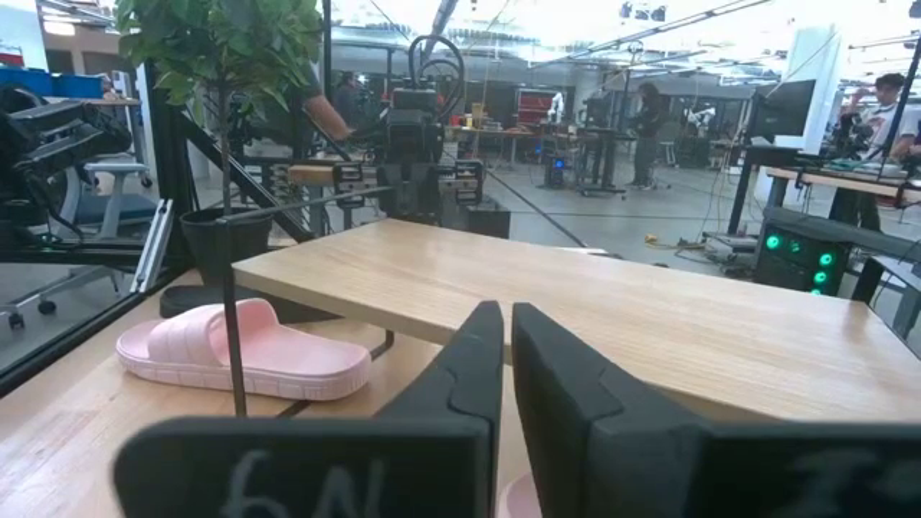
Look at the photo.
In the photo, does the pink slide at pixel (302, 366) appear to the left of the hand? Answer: Yes
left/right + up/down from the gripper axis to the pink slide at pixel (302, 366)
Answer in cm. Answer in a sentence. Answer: The in-plane displacement from the gripper axis to the pink slide at pixel (302, 366) amounts to 15.4 cm to the left and 18.5 cm down.
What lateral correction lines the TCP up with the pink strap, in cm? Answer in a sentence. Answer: I need to move sideways to line up with the pink strap, and the move is 25.5 cm to the left.
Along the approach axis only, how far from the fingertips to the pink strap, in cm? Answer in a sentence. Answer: Along the tool axis, the pink strap sits beyond the tool tip by 27.6 cm.
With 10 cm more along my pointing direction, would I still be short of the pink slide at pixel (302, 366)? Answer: Yes
